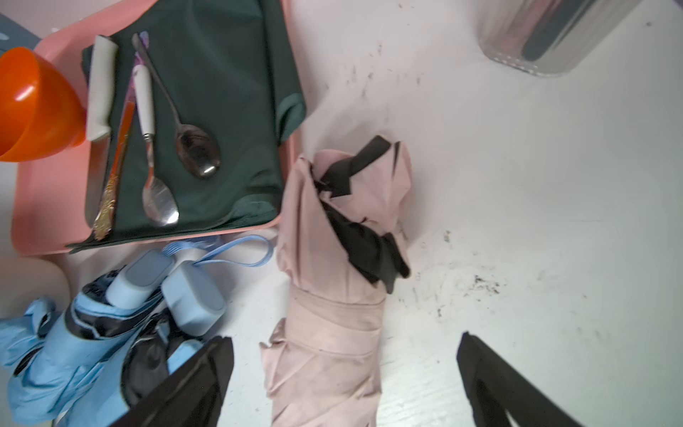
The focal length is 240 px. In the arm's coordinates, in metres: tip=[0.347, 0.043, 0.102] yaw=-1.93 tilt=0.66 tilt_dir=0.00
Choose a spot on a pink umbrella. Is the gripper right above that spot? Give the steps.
Pink umbrella: at (342, 258)
Going straight down, the gripper lands at: (365, 316)
Offset right in the image ~ -0.012 m
Offset up in the image ~ 0.031 m
Image right, in the arm's axes = (cos(yaw), sin(yaw)) = (cos(-1.93), sin(-1.93)) = (-0.352, -0.936)
Image up, in the arm's axes = (-sin(yaw), cos(yaw)) = (0.936, -0.352)
Move = offset right * image right + offset up * image up = -0.012 * (-0.352, -0.936) + 0.031 * (0.936, -0.352) = (0.033, 0.000) m
New position = tip + move = (0.347, 0.043) + (0.033, 0.000) = (0.380, 0.043) m
Length of the move = sqrt(0.033**2 + 0.000**2) = 0.033 m
Lined up (within 0.02 m)? 0.033 >= 0.02, so no
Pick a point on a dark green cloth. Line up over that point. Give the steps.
Dark green cloth: at (221, 57)
Going straight down, the gripper lands at: (365, 316)
Offset right in the image ~ -0.141 m
Offset up in the image ~ 0.204 m
Image right, in the arm's axes = (cos(yaw), sin(yaw)) = (cos(-1.93), sin(-1.93)) = (-0.352, -0.936)
Image up, in the arm's axes = (-sin(yaw), cos(yaw)) = (0.936, -0.352)
Move = offset right * image right + offset up * image up = -0.141 * (-0.352, -0.936) + 0.204 * (0.936, -0.352) = (0.241, 0.060) m
New position = tip + move = (0.347, 0.043) + (0.241, 0.060) = (0.588, 0.103) m
Length of the move = sqrt(0.241**2 + 0.060**2) = 0.248 m
Lined up already (within 0.02 m)? 0.248 >= 0.02, so no
